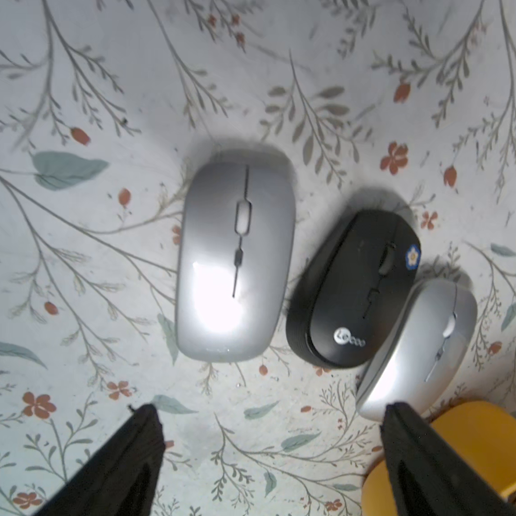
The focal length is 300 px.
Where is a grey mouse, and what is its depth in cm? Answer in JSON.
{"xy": [239, 205], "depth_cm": 14.2}
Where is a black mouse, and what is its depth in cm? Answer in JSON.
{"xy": [347, 304], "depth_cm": 16.2}
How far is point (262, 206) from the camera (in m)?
0.145
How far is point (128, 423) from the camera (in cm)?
8.5
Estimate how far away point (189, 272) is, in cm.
14.5
